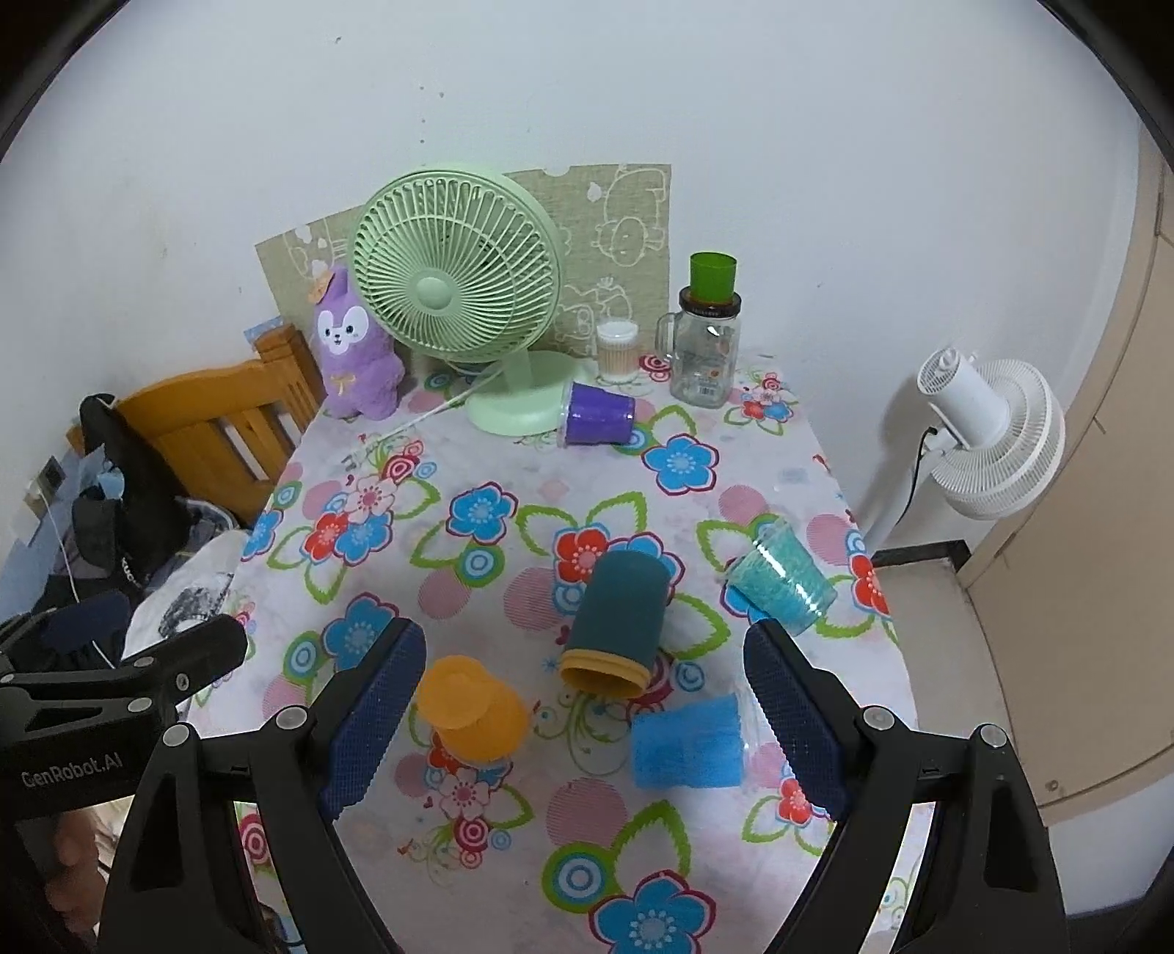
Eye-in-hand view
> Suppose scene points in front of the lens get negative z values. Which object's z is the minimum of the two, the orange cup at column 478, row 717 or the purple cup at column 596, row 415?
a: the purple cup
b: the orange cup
a
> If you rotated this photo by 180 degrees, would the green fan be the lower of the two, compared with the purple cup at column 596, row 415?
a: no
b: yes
b
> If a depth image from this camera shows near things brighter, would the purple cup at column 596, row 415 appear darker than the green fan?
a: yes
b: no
a
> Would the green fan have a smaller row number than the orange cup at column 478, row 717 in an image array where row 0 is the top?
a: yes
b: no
a
